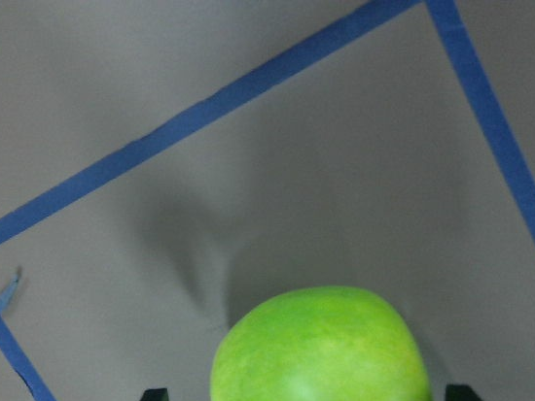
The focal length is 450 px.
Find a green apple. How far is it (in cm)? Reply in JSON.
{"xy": [319, 379], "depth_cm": 14.8}
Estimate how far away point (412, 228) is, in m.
0.188
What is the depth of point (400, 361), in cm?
15.4
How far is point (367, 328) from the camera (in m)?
0.157
